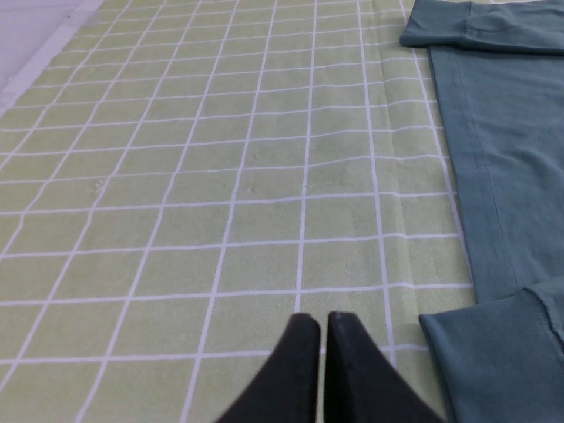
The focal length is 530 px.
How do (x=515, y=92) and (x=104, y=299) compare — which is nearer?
(x=104, y=299)

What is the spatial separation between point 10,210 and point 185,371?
0.669 feet

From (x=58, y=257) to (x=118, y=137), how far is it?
0.136 m

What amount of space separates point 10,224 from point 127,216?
0.081 m

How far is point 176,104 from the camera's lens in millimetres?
475

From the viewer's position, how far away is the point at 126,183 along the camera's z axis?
1.283 feet

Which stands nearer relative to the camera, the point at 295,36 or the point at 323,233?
the point at 323,233

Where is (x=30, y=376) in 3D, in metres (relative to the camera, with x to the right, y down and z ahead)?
(-0.125, 0.082, 0.273)

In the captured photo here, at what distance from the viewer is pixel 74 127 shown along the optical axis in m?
0.465

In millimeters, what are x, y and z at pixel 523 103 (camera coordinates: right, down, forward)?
(187, -84, 404)

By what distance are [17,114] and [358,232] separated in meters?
0.349

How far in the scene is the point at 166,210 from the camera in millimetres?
360

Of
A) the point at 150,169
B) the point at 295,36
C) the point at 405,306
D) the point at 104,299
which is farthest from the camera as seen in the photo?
the point at 295,36

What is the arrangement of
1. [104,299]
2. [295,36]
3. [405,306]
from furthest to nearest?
[295,36] > [104,299] > [405,306]

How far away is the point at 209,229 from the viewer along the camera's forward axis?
13.36 inches

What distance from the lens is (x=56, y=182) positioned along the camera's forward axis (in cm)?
40.3

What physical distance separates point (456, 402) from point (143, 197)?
0.245m

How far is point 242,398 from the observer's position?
81 millimetres

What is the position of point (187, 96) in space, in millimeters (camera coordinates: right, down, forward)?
(-84, -103, 484)

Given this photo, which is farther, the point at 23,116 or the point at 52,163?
the point at 23,116

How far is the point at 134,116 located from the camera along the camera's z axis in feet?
1.532

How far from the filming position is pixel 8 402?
0.262m

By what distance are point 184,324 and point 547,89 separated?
0.334m
